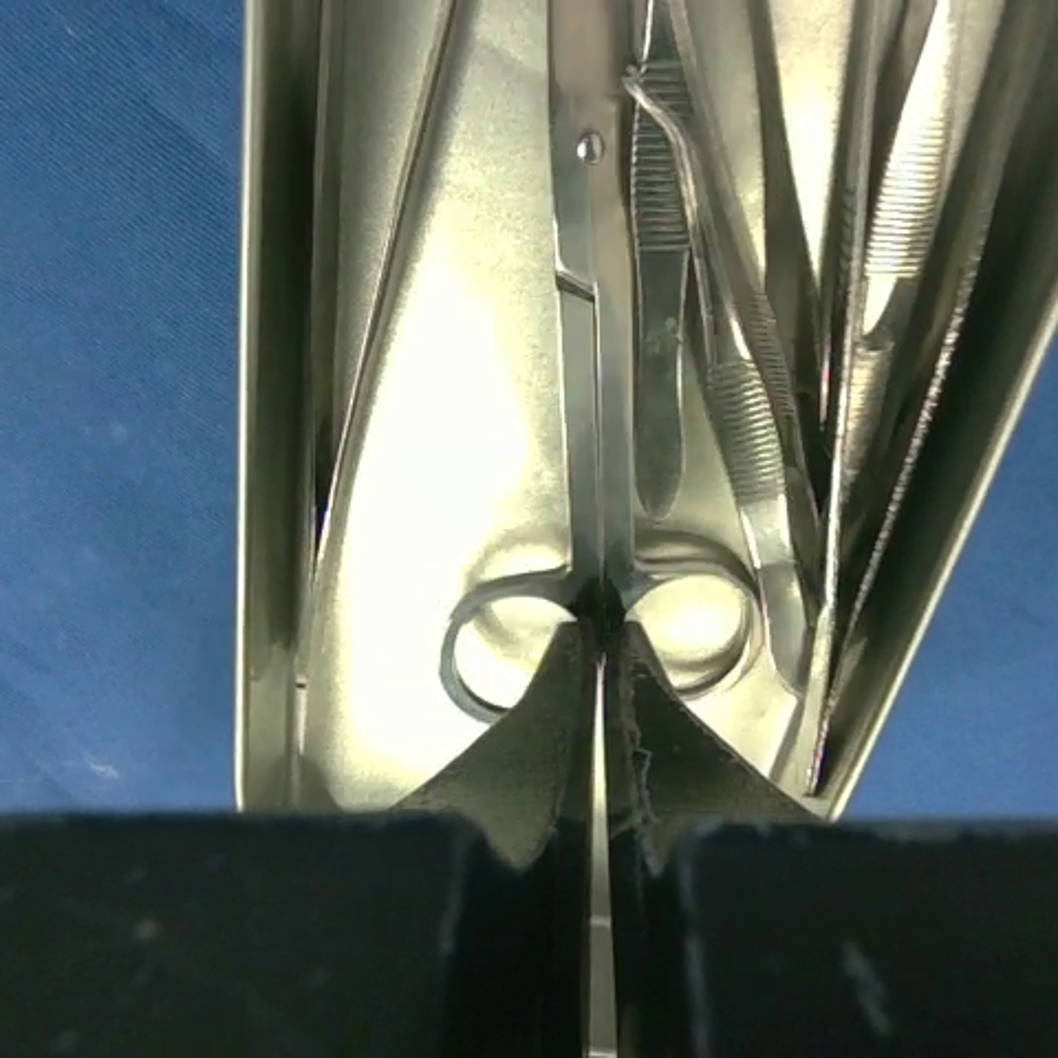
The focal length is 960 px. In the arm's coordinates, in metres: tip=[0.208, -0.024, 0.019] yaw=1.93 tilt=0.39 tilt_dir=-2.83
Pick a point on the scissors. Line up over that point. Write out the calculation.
Scissors: at (613, 574)
Where the gripper would land: (602, 617)
Error right in the picture ≈ 0.002 m
Error up in the picture ≈ 0.008 m
Picture right, in the arm's axes = (cos(yaw), sin(yaw)) = (cos(1.93), sin(1.93)) = (-0.352, 0.936)
Picture up, in the arm's axes = (-sin(yaw), cos(yaw)) = (-0.936, -0.352)
Move = error right × picture right + error up × picture up = 0.002 × (-0.352, 0.936) + 0.008 × (-0.936, -0.352) = (-0.008, -0.001) m
Goal = tip + move = (0.208, -0.024) + (-0.008, -0.001) = (0.200, -0.025) m
Distance to move = √((-0.008)² + (-0.001)²) = 0.008 m
Already lined up (within 0.02 m)? 0.008 < 0.02, so yes
